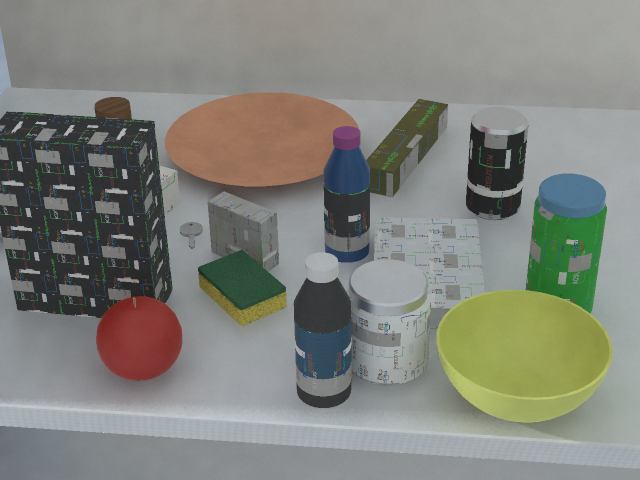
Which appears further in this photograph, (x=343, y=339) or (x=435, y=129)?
(x=435, y=129)

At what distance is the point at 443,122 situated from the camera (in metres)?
1.54

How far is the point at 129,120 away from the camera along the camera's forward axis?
1138 mm

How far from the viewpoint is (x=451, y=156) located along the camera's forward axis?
1.49 meters

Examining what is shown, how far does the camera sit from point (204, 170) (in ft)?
4.74

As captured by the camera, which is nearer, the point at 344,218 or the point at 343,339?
the point at 343,339

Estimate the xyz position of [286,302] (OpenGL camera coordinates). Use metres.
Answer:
(-0.036, -0.067, -1.220)

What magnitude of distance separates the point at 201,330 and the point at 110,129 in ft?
0.76

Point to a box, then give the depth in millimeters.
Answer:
[406,146], 1441 millimeters

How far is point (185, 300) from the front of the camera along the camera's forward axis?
123.8 centimetres

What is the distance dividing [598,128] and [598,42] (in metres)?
0.13

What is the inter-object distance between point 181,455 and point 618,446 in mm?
1060

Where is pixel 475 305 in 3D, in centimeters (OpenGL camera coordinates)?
(15.4, -6.5, -113.0)

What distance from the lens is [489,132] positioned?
4.254 feet

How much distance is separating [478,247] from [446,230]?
0.157ft

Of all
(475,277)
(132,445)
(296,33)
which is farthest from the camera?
(132,445)

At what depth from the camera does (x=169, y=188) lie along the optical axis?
1.37m

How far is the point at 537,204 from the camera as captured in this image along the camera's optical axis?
1.15 m
